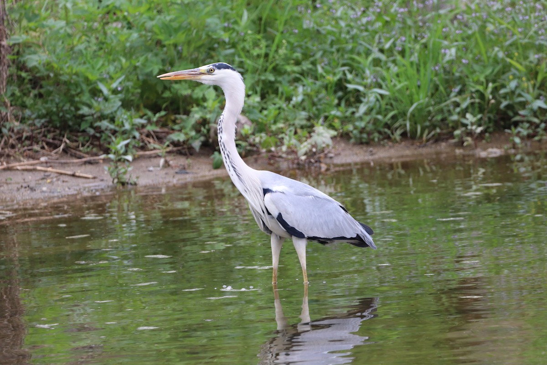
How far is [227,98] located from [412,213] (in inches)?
145

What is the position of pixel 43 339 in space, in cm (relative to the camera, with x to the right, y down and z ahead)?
(-129, 88, 847)

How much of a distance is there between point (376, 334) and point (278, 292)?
2143mm

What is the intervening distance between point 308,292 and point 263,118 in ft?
39.5

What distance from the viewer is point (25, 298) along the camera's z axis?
10266 millimetres

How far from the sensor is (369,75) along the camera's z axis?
76.4 feet

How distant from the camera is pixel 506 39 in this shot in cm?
2392

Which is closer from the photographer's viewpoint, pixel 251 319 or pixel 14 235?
pixel 251 319

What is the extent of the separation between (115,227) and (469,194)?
386 centimetres

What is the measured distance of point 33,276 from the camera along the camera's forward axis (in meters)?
11.4

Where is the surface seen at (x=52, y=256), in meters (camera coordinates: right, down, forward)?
(-1.88, 0.63, 12.79)

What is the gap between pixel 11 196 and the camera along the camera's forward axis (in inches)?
730

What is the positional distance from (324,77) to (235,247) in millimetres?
11813

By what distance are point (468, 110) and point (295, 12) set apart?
420cm

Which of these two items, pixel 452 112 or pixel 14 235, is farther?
pixel 452 112

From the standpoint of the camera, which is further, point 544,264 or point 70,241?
point 70,241

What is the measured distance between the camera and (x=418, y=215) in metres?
14.4

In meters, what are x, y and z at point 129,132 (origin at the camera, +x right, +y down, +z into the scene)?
(-2.03, -0.70, 21.12)

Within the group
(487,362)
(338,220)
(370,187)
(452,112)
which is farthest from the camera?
(452,112)

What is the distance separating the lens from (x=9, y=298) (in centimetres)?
1032

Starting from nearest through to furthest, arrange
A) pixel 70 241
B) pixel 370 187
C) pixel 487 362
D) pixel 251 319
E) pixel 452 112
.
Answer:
pixel 487 362 → pixel 251 319 → pixel 70 241 → pixel 370 187 → pixel 452 112

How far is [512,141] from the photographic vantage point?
73.1ft

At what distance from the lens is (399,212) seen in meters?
14.7
